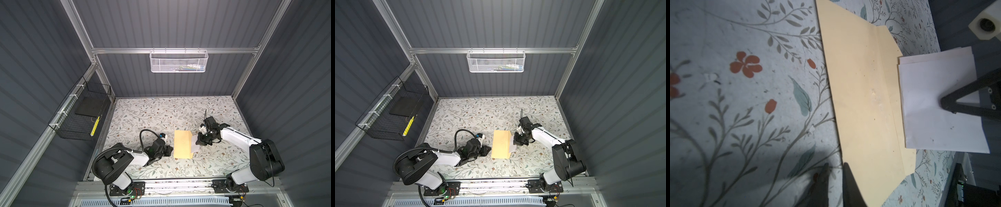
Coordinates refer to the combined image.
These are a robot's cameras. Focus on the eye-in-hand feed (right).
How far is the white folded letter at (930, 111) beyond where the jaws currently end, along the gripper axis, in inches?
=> Still 3.3 inches.
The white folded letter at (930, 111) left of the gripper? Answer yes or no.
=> no
